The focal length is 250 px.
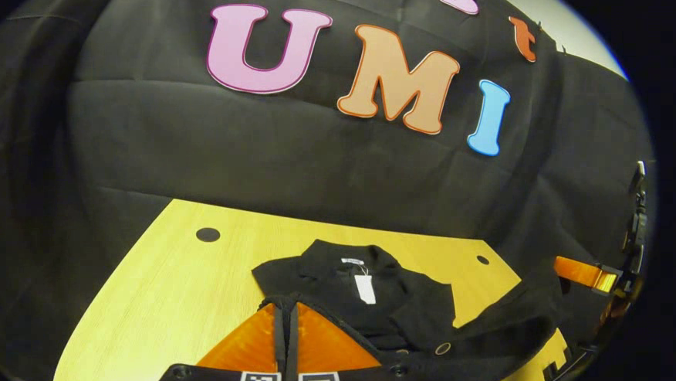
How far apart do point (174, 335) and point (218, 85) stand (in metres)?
0.61

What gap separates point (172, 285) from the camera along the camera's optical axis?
0.29 metres

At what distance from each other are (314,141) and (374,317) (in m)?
0.48

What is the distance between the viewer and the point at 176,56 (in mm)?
442

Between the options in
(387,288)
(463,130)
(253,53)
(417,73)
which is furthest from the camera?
(463,130)

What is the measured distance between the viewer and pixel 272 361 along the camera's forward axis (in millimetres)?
71

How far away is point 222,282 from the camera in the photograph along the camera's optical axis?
0.34m

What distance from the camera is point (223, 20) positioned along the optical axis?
43.8 centimetres

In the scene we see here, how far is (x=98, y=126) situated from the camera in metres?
0.42

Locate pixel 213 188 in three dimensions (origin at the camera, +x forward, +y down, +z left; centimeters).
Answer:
(60.4, -1.0, 33.7)

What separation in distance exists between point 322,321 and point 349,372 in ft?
0.16

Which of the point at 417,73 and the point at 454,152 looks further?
the point at 454,152

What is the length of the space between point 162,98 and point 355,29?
1.774 ft

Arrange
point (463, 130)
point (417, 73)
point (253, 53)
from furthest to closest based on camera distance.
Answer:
point (463, 130) > point (417, 73) > point (253, 53)

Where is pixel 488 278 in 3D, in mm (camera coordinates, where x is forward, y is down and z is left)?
(592, 284, -473)

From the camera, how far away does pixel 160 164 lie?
53.2 centimetres

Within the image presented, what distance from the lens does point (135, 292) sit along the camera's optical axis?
23.8 centimetres

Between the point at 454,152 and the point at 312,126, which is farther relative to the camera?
the point at 454,152

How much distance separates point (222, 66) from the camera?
1.614 feet

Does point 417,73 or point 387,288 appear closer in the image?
point 387,288

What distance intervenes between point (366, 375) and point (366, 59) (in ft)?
2.16

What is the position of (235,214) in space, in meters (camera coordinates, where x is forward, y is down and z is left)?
(0.550, 0.065, 0.246)

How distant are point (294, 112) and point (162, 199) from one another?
0.47 metres
